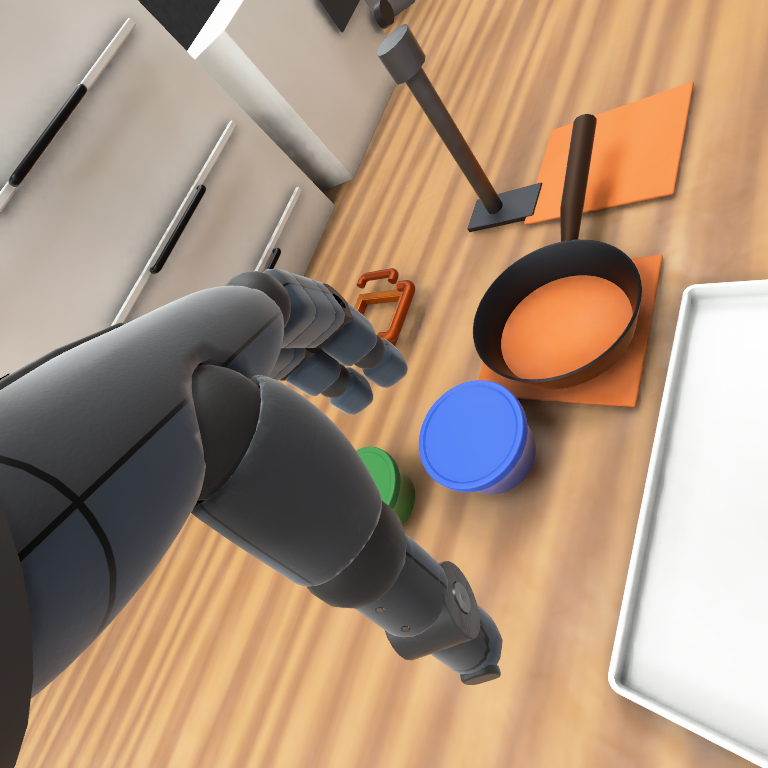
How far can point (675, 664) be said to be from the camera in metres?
0.27

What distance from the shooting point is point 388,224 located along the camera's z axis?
710 millimetres

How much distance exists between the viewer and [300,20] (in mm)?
754

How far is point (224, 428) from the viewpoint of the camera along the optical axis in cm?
6.8

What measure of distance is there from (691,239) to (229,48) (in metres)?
0.71

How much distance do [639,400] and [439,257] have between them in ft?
1.07

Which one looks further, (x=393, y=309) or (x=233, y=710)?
(x=393, y=309)

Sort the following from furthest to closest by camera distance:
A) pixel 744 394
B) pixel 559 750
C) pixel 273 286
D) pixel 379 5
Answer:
1. pixel 379 5
2. pixel 744 394
3. pixel 559 750
4. pixel 273 286

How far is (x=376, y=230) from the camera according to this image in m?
0.72

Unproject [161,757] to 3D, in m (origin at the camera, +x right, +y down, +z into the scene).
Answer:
(-0.255, 0.428, 0.507)

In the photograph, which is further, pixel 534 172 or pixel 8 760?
pixel 534 172

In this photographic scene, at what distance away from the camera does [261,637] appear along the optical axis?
0.49 meters

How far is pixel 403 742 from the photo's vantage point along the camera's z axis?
0.35m

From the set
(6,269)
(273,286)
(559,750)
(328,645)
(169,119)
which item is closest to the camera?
(273,286)

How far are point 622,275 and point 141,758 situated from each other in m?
0.75

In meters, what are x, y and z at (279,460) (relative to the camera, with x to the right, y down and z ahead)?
(-0.017, 0.012, 0.071)

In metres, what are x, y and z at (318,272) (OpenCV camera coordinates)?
(-0.116, -0.198, 0.783)

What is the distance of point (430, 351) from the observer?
0.53 meters

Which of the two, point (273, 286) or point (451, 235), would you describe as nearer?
point (273, 286)

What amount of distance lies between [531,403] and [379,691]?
0.29 meters

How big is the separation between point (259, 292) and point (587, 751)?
353 mm

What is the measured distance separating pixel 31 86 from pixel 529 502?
0.71 meters

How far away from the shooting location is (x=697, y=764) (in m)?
0.25
